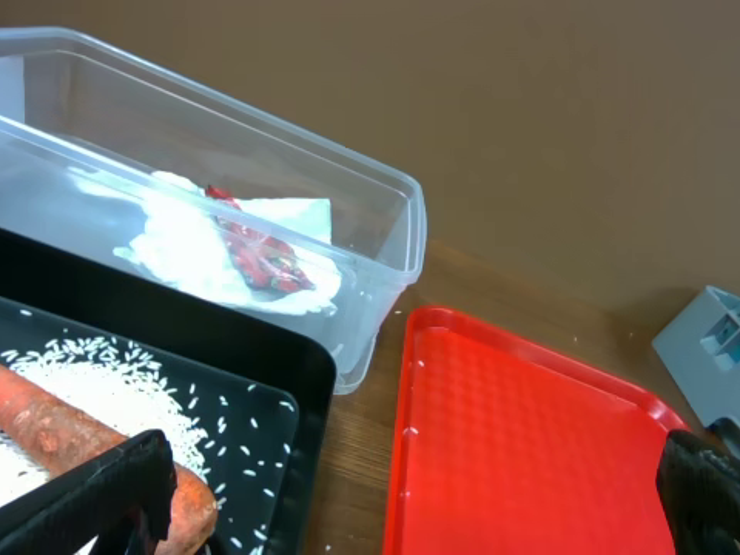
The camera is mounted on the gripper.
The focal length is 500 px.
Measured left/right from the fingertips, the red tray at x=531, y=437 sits 8.7 cm right.
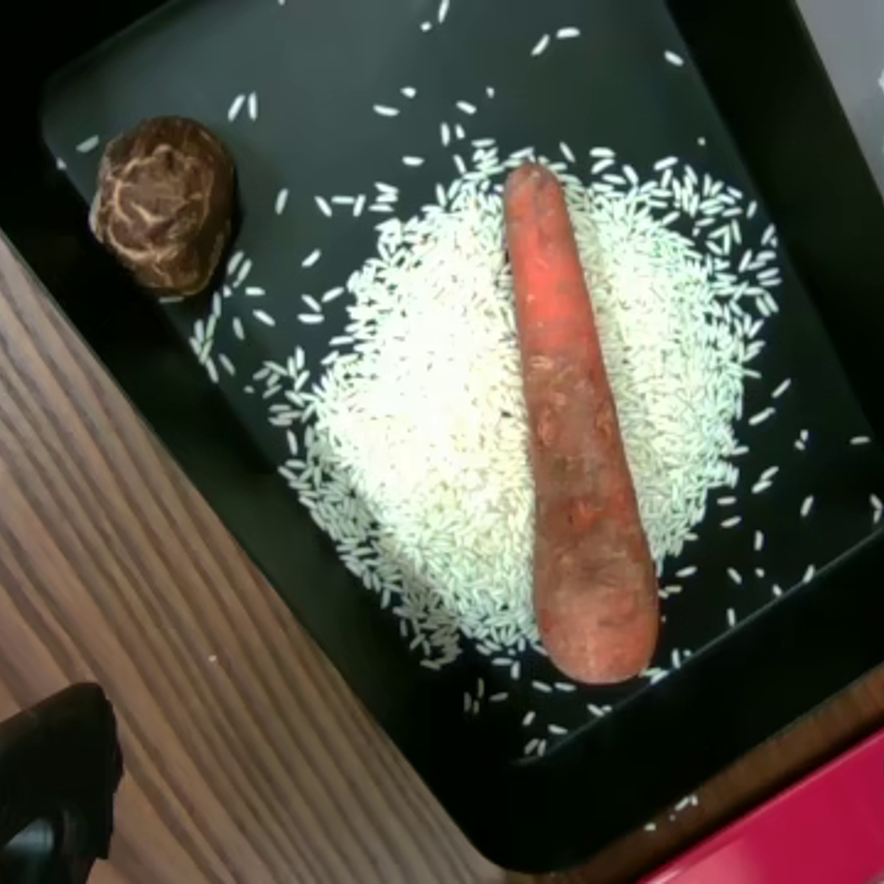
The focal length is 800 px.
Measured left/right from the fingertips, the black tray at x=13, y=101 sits 12.3 cm left.
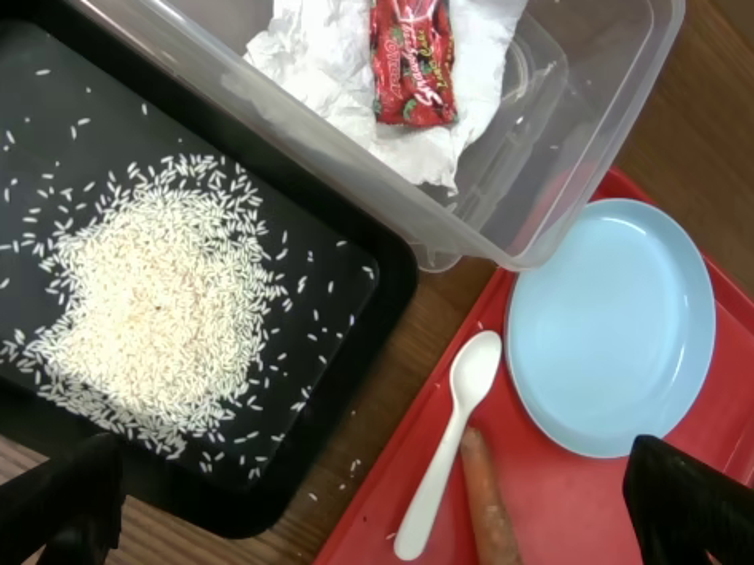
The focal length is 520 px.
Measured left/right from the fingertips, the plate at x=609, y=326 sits 17.4 cm right.
